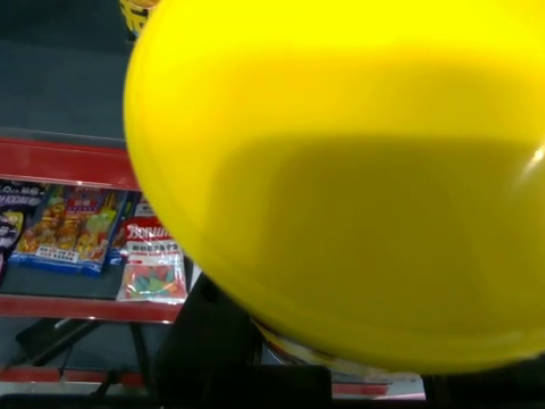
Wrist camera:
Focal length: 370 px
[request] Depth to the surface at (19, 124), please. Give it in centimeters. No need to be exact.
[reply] Approximately 37 cm.
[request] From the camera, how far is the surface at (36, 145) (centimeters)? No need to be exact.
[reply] Depth: 36 cm.
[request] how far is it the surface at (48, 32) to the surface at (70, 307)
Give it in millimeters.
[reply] Close to 474 mm.
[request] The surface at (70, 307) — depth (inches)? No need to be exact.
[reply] Around 28 in.
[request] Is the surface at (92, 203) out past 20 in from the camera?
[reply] yes
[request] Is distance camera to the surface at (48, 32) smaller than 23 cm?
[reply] no
